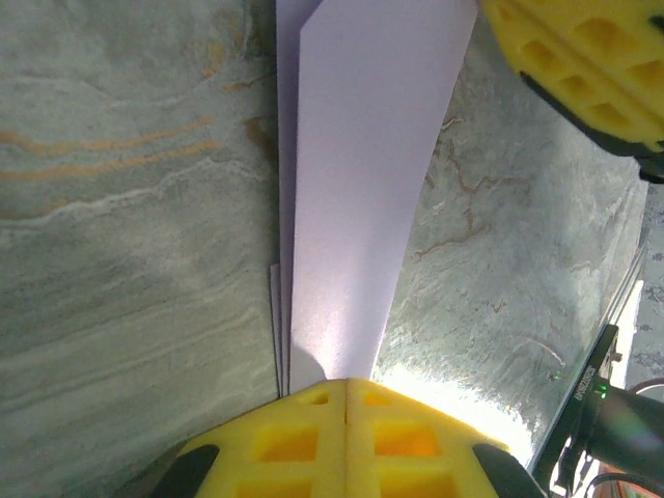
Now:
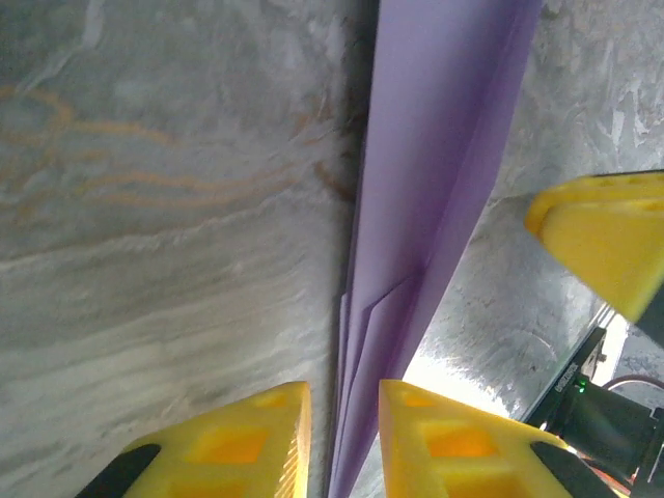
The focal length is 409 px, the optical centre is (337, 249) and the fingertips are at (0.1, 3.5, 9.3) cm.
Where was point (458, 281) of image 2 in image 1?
[461, 283]
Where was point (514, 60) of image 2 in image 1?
out of view
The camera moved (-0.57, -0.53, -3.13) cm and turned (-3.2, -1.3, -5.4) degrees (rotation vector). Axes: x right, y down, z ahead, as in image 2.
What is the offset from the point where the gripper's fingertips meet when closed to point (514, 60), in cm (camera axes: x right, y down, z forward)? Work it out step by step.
In image 1: out of view, so can't triangulate
Depth ≈ 14.5 cm
Right of the camera ≈ 6.4 cm
Down from the camera ≈ -6.8 cm
Offset = (right, down, depth) - fingertips = (6.4, -6.8, 14.5) - (0.1, 3.5, 9.3) = (6.3, -10.3, 5.2) cm
If I closed now, would that point be between the fingertips? no
